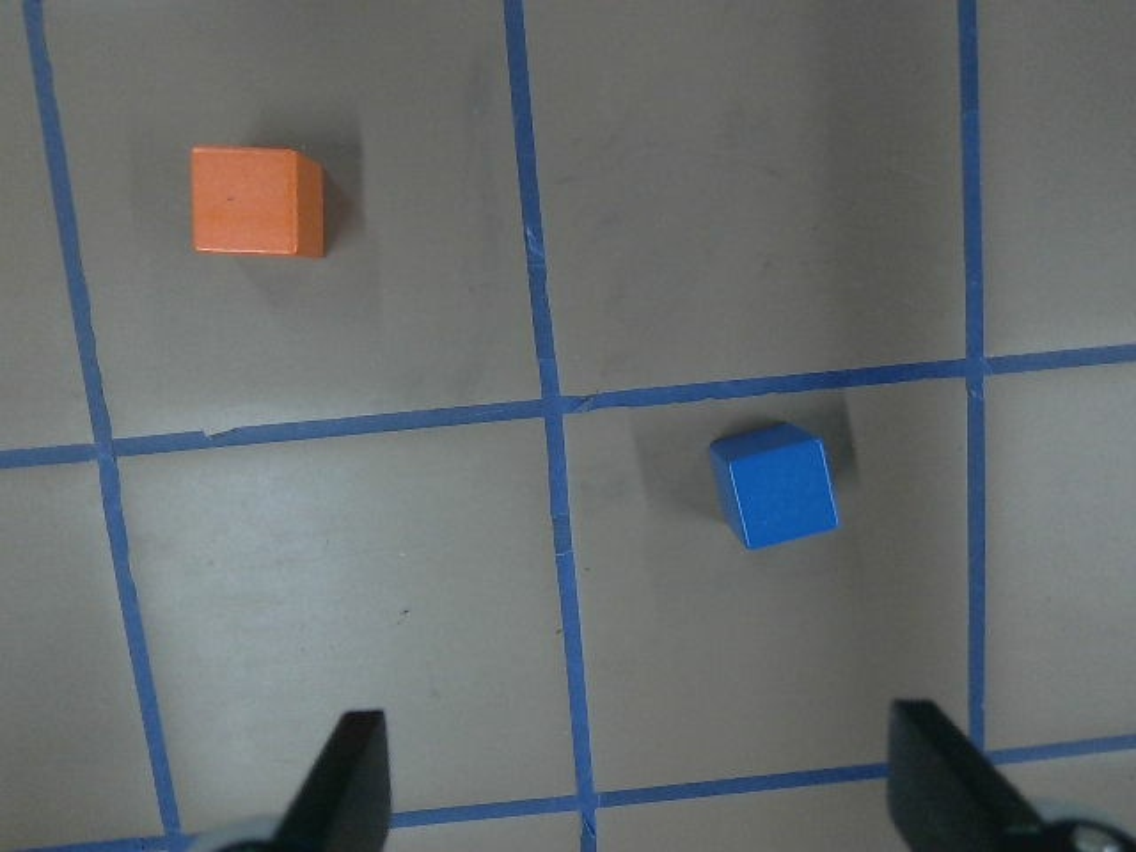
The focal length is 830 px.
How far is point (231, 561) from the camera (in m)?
0.460
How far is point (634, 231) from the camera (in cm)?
44.1
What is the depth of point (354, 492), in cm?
45.7
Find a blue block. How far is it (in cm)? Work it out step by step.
Position in the image: (771, 471)
Edge pixels: (760, 429), (787, 540)
Span in pixels = √((787 − 760)² + (540 − 429)²) = 114 px
Real span ≈ 6.1 cm
Depth = focal length × real span ÷ span in pixels = 830 × 6.1 ÷ 114 = 44.4 cm
